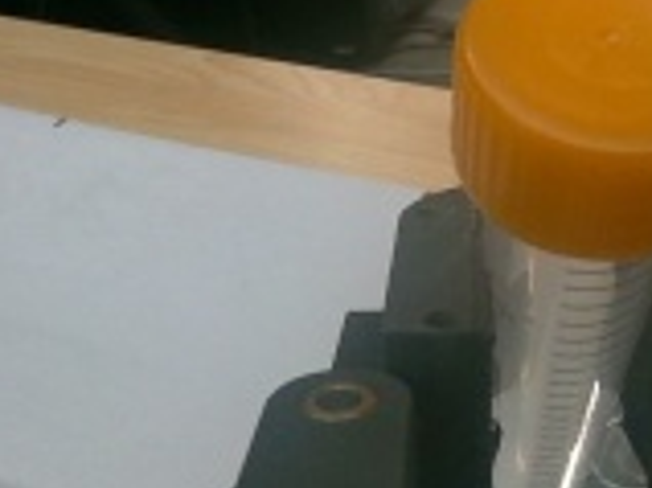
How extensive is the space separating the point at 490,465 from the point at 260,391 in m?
0.242

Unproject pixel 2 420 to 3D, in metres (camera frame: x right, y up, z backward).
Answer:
(-0.109, -0.061, -0.331)

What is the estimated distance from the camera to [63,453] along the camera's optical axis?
12.34 inches

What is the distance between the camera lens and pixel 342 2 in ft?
5.143

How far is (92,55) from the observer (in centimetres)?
55.7

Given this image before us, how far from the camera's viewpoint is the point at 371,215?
37.1 cm

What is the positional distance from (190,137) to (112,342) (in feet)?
0.517

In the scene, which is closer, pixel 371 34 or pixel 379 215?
pixel 379 215

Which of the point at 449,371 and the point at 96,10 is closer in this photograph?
the point at 449,371

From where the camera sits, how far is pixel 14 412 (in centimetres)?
33.1

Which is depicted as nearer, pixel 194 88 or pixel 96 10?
pixel 194 88

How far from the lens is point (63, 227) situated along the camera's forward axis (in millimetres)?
406

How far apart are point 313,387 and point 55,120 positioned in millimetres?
422

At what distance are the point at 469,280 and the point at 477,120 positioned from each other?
0.024m

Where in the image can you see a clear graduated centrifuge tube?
(567, 338)

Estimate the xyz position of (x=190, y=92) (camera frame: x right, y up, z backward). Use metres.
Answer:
(-0.070, 0.082, -0.508)

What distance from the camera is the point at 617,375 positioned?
88 millimetres

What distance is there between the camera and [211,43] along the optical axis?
159.5 cm

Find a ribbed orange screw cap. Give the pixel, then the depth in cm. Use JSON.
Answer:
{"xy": [608, 96], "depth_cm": 5.9}
